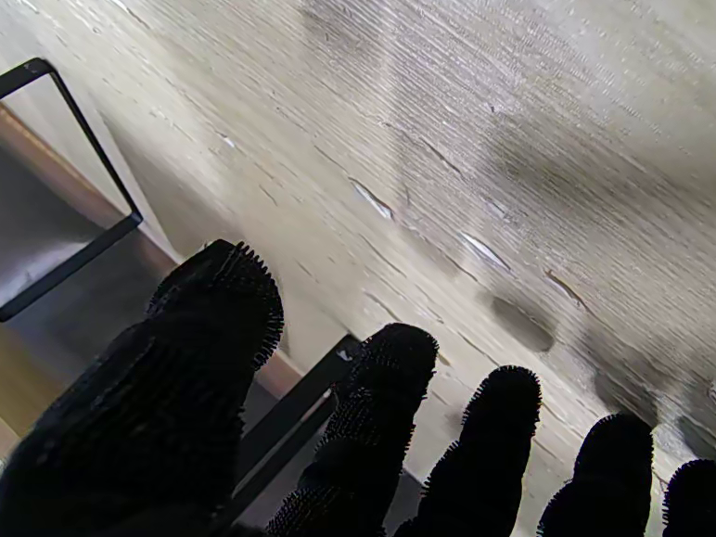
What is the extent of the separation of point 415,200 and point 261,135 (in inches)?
3.04

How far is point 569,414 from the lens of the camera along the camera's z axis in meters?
0.17

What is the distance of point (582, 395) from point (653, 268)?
0.07 metres

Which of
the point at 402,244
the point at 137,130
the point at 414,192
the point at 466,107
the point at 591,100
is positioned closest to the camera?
the point at 591,100

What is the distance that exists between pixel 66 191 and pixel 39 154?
0.197 feet

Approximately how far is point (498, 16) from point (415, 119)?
0.04 meters

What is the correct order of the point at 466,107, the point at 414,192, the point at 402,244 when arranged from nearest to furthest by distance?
the point at 466,107, the point at 414,192, the point at 402,244

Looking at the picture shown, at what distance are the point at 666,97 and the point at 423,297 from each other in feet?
0.41

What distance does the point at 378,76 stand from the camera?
0.412ft

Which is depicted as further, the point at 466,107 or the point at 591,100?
the point at 466,107

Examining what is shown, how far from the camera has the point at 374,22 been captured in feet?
0.38

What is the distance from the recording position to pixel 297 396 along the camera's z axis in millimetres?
277

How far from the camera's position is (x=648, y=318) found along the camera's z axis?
11.3 centimetres

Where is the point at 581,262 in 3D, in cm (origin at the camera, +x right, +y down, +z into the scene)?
(5.3, -0.1, 11.7)

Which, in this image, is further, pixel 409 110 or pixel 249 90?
pixel 249 90

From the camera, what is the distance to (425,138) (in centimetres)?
12.9

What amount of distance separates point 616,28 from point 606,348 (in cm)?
8.6

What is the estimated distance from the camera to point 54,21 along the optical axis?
0.28 metres

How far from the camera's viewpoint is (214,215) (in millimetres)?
327

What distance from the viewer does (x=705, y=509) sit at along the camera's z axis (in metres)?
0.10

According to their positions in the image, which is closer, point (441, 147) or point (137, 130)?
point (441, 147)

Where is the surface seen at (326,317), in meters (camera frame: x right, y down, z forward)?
(-0.018, 0.030, 0.310)

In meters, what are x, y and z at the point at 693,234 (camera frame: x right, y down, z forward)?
(0.063, -0.006, 0.090)
